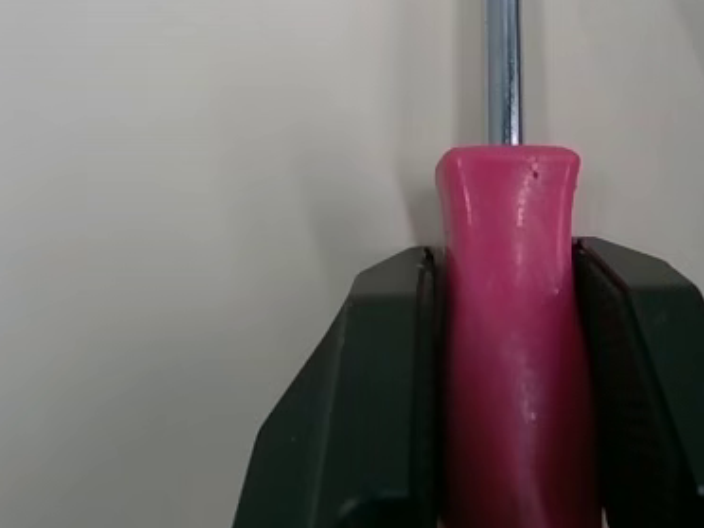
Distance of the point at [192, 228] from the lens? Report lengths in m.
0.11

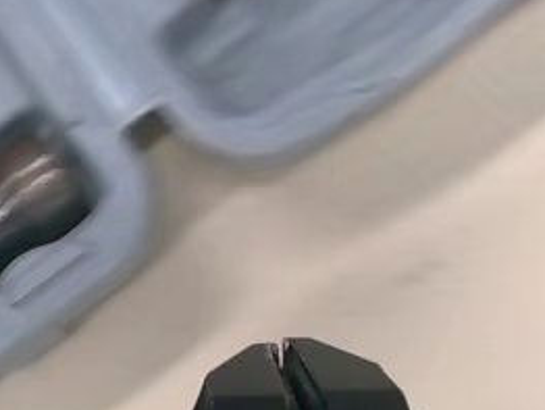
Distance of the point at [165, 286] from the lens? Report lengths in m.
0.15

